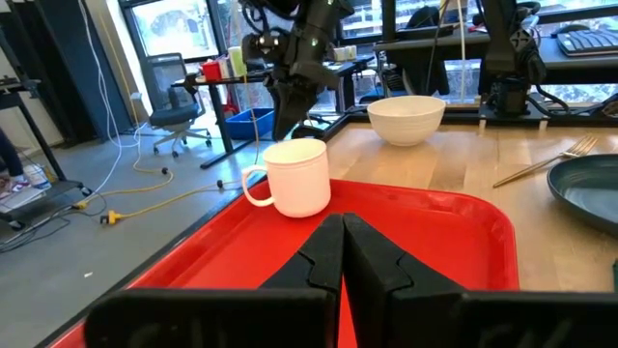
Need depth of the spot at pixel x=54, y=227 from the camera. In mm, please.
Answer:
Around 2376 mm.
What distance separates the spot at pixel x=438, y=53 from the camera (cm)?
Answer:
About 106.7 cm.
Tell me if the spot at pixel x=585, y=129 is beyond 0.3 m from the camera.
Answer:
yes
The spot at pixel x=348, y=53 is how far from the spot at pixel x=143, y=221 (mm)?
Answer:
~1980 mm
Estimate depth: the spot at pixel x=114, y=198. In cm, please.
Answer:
It's roughly 269.1 cm from the lens.
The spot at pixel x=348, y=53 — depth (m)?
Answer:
I'd say 2.390 m.
